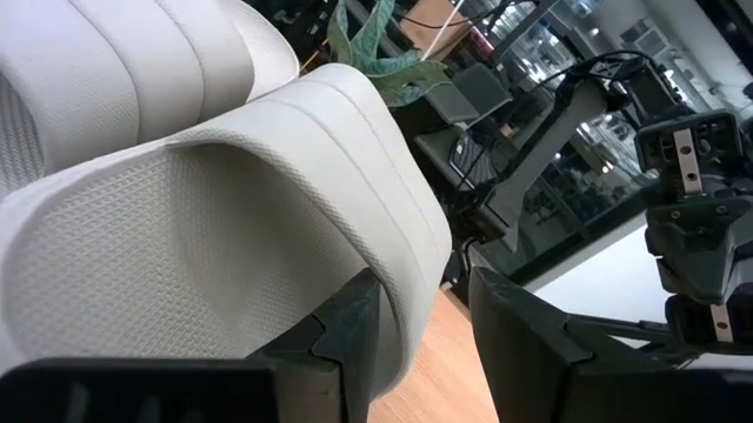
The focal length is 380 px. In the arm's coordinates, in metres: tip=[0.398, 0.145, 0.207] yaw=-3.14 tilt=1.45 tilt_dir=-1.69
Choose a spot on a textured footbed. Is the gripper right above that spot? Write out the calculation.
Textured footbed: at (186, 233)
Spot straight below the gripper: (413, 282)
Gap right in the image ≈ -0.056 m
Gap up in the image ≈ -0.001 m
Image right, in the arm's axes = (cos(yaw), sin(yaw)) = (cos(-3.14), sin(-3.14)) = (-1.000, -0.002)
Image up, in the arm's axes = (-sin(yaw), cos(yaw)) = (0.002, -1.000)
Move = gap right × image right + gap up × image up = -0.056 × (-1.000, -0.002) + (-0.001) × (0.002, -1.000) = (0.056, 0.001) m
Goal = tip + move = (0.398, 0.145) + (0.056, 0.001) = (0.454, 0.146) m
Distance to move = √(0.056² + 0.001²) = 0.056 m
Lined up (within 0.02 m)? 0.056 ≥ 0.02, so no
